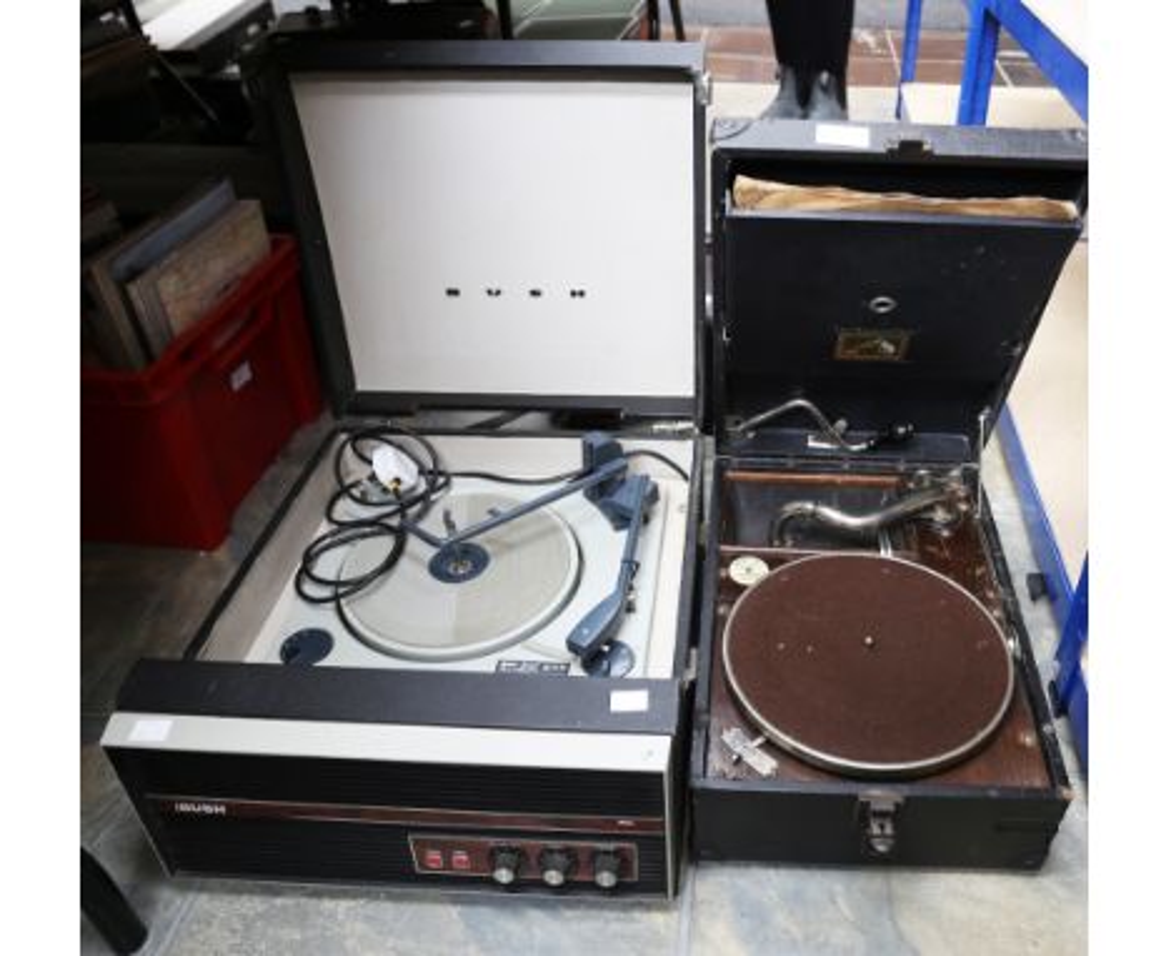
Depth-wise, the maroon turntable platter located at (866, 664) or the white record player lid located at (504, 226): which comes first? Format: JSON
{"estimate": "maroon turntable platter"}
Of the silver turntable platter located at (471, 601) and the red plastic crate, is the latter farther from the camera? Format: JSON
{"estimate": true}
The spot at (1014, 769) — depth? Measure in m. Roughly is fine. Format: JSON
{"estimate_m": 1.1}
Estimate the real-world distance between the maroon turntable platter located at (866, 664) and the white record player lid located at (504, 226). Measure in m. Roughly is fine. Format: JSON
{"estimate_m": 0.5}
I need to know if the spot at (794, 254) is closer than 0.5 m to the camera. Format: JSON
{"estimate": false}
